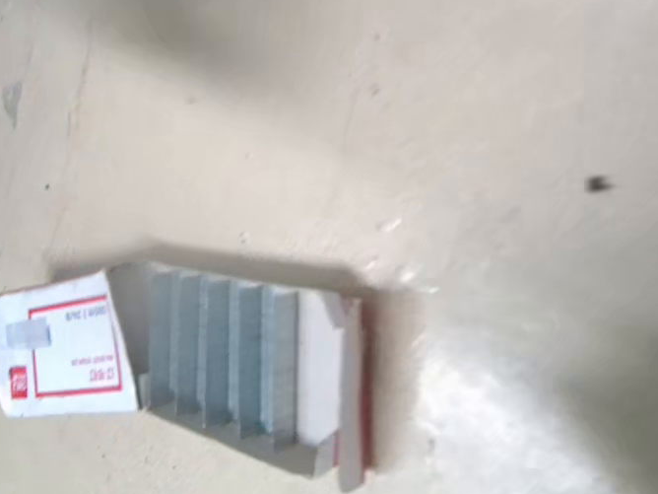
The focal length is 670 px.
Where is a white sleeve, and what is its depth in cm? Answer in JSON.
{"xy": [56, 357], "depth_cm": 21.6}
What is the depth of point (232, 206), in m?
0.184
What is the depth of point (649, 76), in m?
0.116
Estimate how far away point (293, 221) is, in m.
0.170
